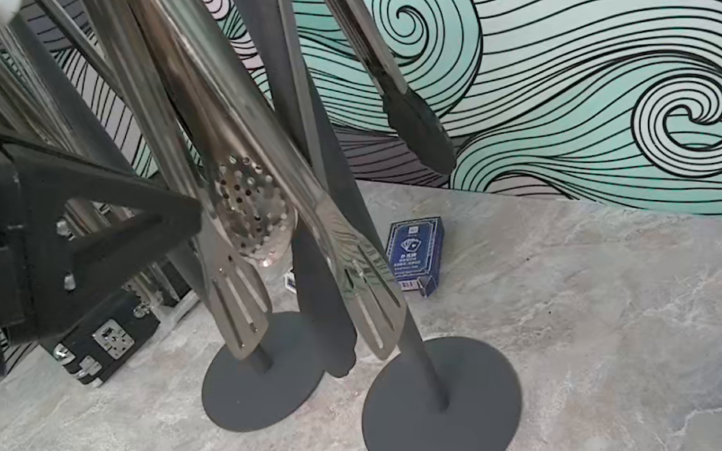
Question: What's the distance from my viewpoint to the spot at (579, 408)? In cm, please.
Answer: 40.6 cm.

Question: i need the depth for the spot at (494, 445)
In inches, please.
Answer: The depth is 15.8 in.

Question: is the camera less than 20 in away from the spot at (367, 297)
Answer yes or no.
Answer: yes

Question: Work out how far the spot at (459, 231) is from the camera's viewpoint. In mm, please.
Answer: The spot at (459, 231) sits about 616 mm away.

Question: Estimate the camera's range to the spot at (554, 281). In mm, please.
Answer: I'd say 515 mm.

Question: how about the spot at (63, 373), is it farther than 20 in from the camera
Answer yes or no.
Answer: yes

